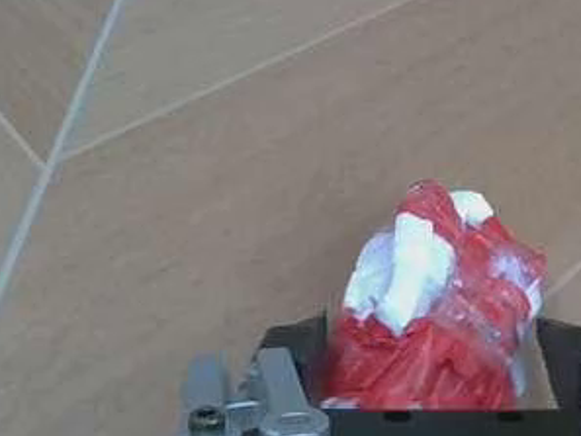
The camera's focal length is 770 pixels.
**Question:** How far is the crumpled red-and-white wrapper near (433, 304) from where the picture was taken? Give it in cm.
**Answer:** approx. 18.8 centimetres

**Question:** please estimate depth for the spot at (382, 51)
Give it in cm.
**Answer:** approx. 32.5 centimetres

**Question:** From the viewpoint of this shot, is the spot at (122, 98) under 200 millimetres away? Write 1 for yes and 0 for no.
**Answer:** 0

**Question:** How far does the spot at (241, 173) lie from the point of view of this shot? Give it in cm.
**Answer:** approx. 28.2 centimetres

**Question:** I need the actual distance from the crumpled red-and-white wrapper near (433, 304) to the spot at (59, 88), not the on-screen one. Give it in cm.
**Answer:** approx. 18.0 centimetres

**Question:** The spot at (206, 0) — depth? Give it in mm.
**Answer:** approx. 338 millimetres

